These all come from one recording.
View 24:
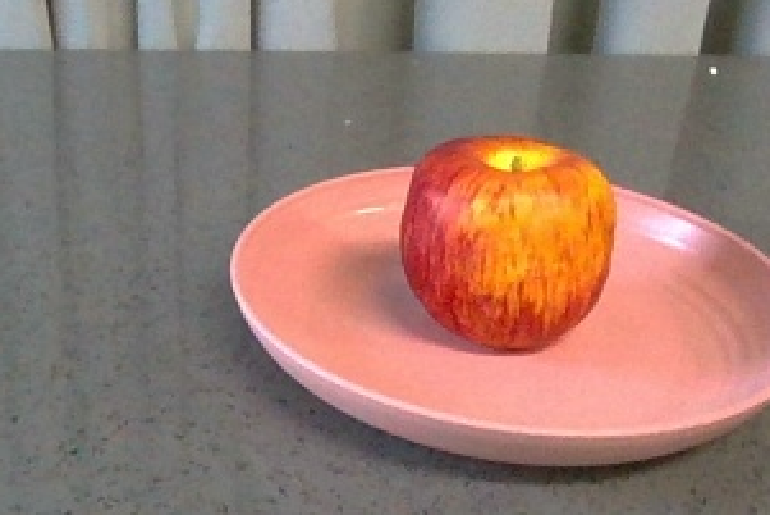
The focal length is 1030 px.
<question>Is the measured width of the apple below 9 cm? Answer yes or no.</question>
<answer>yes</answer>
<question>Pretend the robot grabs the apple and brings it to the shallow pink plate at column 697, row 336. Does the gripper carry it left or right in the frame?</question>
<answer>right</answer>
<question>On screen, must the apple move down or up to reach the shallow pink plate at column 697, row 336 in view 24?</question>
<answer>down</answer>
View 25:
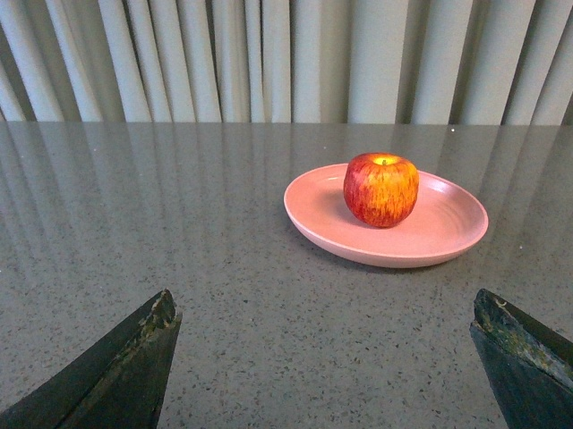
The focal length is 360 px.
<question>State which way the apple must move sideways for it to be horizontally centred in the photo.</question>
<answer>left</answer>
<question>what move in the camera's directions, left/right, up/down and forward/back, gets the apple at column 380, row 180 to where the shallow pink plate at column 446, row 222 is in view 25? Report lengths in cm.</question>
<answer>7.6 cm right; 3.8 cm down; 3.8 cm forward</answer>
